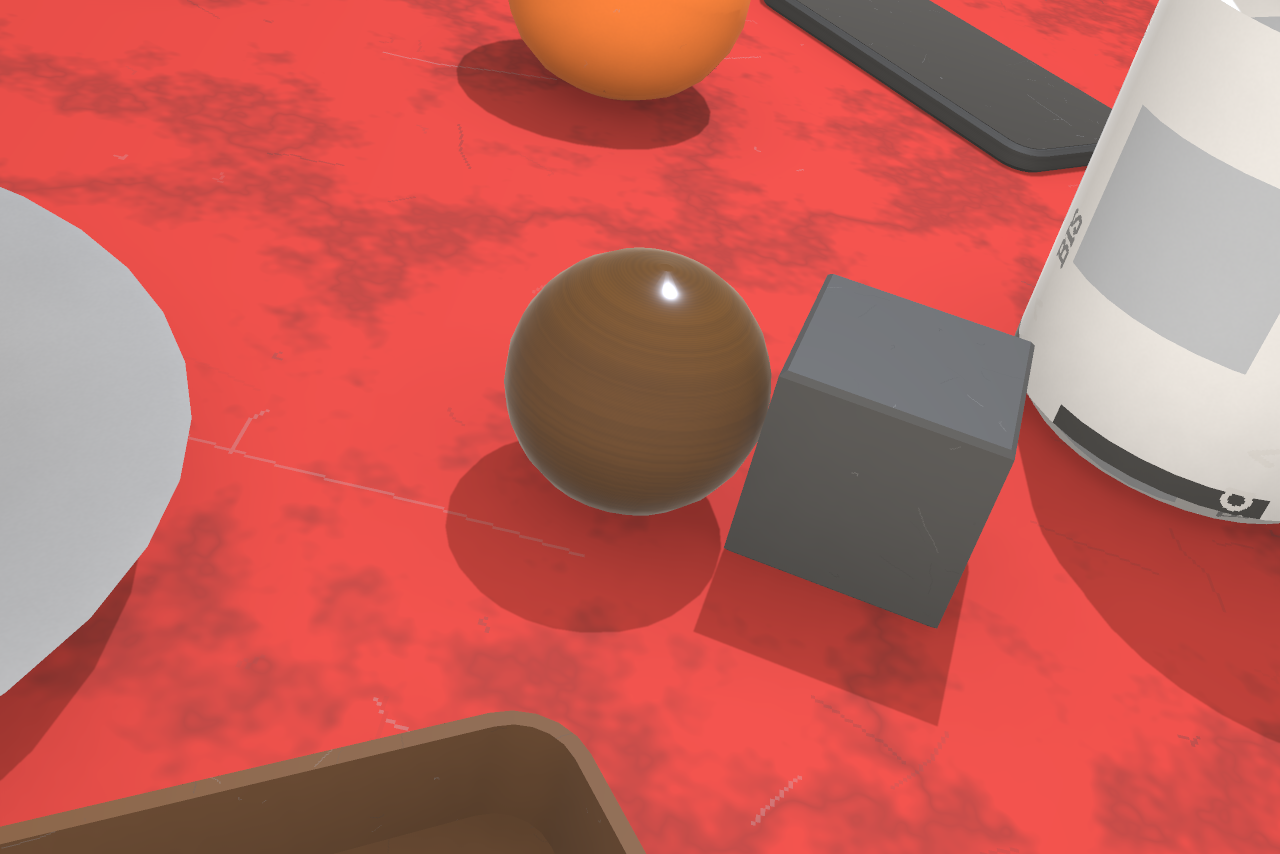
Input: Work out how far the cube at column 883, row 449 is from the camera's viewpoint.
Output: 24.4 centimetres
Input: Could you tell me how far apart the ball at column 637, row 381 and the cube at column 883, row 449 really are?
Output: 4.5 centimetres
Input: Give the depth of the ball at column 637, row 381 relative to the camera.
Output: 23.7 centimetres
Input: Compared with the point at column 886, row 58, is the point at column 342, row 771 closer to the camera?
Output: Yes
Input: For this image, determine the depth of the point at column 678, row 137.
Output: 41.8 centimetres
Input: What depth would a depth sensor at the camera report for the point at column 22, row 211?
Output: 28.0 centimetres
Input: What's the length of the vector from the point at column 342, row 771 to the point at column 22, row 211?
Output: 15.8 centimetres
